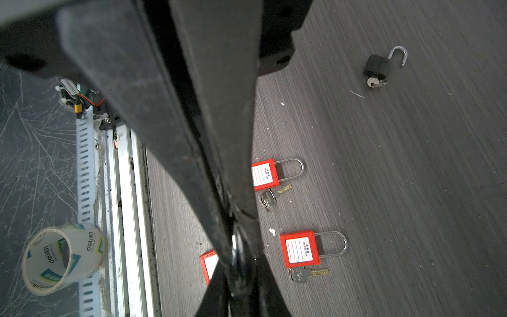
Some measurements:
The answer for where the padlock at <377, 66> is vertically in the image relative to the key at <300, 273> is up.
To line up with the padlock at <377, 66>, the gripper should sidestep right.
Moving the key at <300, 273> over to the padlock at <377, 66> requires a horizontal shift in the frame to the right.
